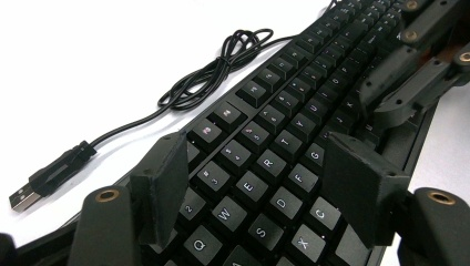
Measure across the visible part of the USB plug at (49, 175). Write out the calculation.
True span ~ 1.2 cm
Edges: (44, 168), (58, 185)
Apparent span = sqrt((58 - 44)**2 + (185 - 168)**2) = 22 px
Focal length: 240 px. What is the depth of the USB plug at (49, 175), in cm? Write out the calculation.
Distance from the camera = focal length * true span / apparent span = 240 * 1.2 / 22 = 13.1 cm
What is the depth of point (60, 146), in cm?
15.0
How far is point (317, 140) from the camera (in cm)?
15.2
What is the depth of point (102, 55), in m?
0.202
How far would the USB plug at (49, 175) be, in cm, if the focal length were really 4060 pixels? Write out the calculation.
Distance from the camera = focal length * true span / apparent span = 4060 * 1.2 / 22 = 221.5 cm
